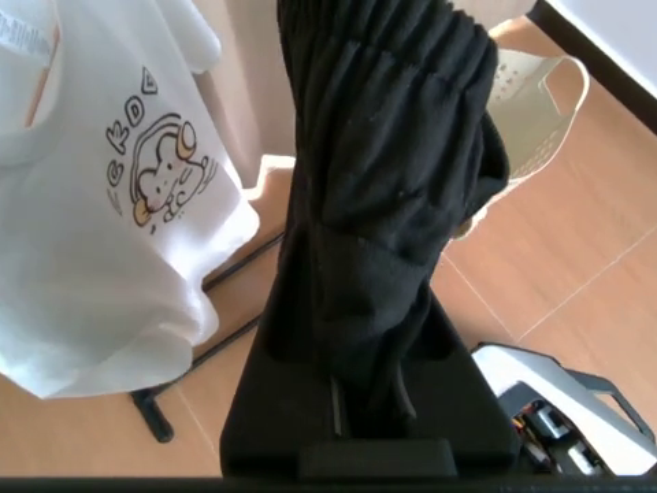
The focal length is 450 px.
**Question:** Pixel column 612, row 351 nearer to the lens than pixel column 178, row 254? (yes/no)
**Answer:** No

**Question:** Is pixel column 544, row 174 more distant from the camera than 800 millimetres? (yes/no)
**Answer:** Yes

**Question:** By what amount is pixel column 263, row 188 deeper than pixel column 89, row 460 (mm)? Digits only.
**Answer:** 292

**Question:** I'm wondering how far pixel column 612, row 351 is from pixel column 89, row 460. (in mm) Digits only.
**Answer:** 1450

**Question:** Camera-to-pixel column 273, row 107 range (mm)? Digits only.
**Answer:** 1132

